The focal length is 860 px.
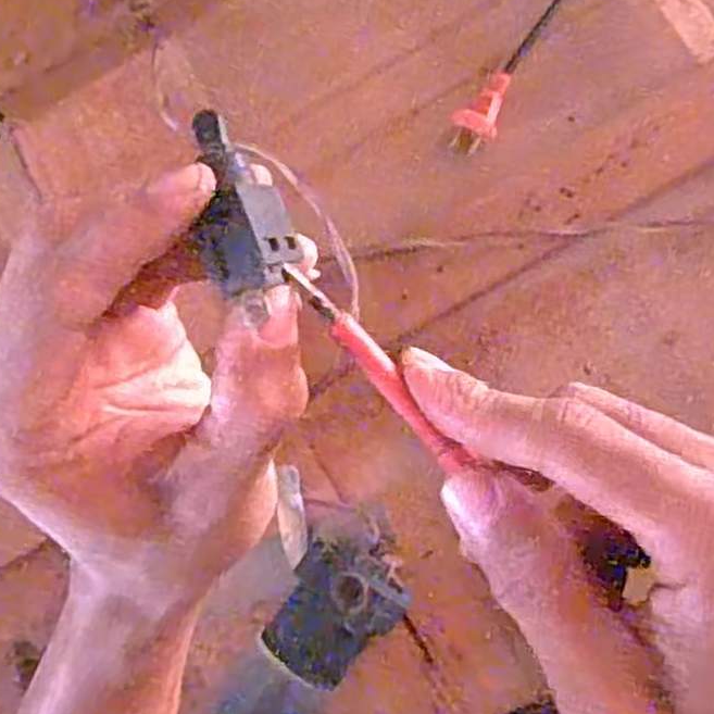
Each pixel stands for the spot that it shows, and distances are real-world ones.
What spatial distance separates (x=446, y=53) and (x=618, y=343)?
27.7 cm

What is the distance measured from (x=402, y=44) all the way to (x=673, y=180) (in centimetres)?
25.1

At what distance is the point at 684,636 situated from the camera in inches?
7.09

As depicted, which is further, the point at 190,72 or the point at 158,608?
the point at 190,72

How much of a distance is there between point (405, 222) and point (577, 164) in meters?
0.14

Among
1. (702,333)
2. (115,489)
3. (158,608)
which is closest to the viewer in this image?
(115,489)

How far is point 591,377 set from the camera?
648 millimetres

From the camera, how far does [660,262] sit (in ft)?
2.11

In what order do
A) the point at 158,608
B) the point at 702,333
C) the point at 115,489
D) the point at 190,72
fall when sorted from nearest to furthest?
1. the point at 115,489
2. the point at 158,608
3. the point at 702,333
4. the point at 190,72

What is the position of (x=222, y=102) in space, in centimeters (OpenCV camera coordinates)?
(-11.4, -21.8, 73.8)

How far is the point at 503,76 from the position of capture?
2.217ft

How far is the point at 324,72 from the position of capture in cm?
72.7

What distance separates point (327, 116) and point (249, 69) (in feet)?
0.29

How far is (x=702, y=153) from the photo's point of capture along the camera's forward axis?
64.6 cm

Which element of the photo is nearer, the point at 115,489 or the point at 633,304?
the point at 115,489

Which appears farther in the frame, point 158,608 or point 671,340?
point 671,340

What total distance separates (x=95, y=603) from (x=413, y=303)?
17.54 inches

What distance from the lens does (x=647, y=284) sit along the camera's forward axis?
2.116 feet

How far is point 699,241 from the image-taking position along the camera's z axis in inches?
25.24

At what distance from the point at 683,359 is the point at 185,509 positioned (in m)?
0.51

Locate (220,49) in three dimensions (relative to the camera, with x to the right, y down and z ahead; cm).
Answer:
(-11.9, -27.0, 75.3)

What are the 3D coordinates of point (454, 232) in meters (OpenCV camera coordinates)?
(0.078, -0.099, 0.670)

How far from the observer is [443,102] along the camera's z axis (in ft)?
2.25
